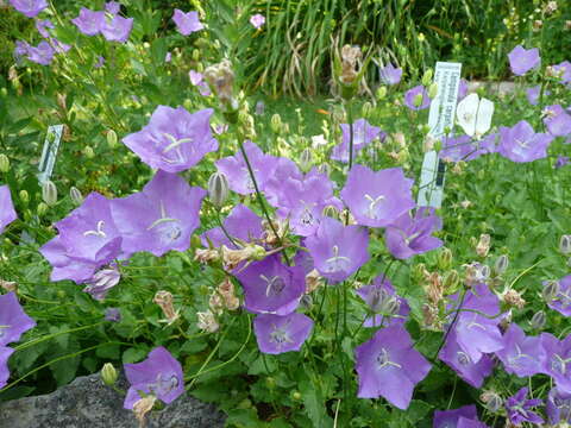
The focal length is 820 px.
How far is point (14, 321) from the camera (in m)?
0.416
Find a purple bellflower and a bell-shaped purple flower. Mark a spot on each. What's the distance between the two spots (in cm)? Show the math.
Purple bellflower: at (158, 215), depth ≈ 36.9 cm
Bell-shaped purple flower: at (174, 139), depth ≈ 36.6 cm
Difference in the image plane ≈ 3.5 cm
Depth difference = 36.9 − 36.6 = 0.3 cm
Total distance = √(difference in the image plane² + depth difference²) = √(3.5² + 0.3²) = 3.5 cm
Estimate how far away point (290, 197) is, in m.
0.381
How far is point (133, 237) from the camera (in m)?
0.355
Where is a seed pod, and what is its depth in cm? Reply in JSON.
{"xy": [218, 189], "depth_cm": 34.4}
